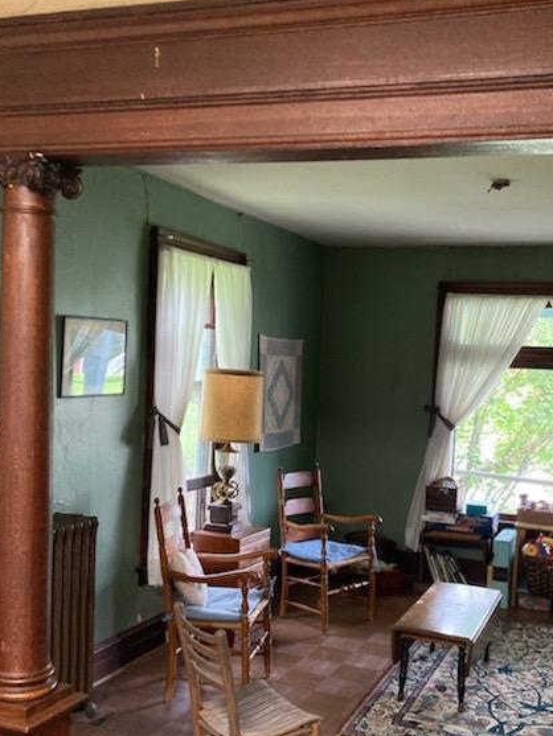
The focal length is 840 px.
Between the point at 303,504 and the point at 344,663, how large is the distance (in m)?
1.60

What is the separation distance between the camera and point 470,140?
6.68 ft

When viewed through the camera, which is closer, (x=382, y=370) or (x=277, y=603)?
(x=277, y=603)

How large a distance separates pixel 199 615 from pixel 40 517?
1889 mm

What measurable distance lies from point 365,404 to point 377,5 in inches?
207

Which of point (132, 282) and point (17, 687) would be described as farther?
point (132, 282)

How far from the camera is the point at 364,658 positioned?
4.93 metres

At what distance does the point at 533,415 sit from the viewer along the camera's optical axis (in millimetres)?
6682

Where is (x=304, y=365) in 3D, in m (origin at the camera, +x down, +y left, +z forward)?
(-0.02, -0.24, 7.03)

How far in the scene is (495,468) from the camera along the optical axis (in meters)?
6.81

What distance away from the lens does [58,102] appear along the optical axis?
2431 millimetres

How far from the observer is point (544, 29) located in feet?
6.36

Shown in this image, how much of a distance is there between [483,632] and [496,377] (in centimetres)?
270

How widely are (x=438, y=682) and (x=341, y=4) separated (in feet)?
12.1

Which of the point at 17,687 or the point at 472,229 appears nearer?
the point at 17,687

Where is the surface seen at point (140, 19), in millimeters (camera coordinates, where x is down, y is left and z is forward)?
(-924, 358, 2313)

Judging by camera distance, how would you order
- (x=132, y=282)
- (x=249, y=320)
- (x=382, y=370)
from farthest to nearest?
1. (x=382, y=370)
2. (x=249, y=320)
3. (x=132, y=282)

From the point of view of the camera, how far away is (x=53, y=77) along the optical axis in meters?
2.44

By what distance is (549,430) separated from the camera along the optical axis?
6606 mm

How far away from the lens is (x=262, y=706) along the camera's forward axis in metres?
3.20

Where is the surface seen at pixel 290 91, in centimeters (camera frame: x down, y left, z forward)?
(-70, -4, 217)

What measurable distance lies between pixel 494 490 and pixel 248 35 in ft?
17.4

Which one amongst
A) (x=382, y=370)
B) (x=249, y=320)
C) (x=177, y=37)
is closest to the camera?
(x=177, y=37)
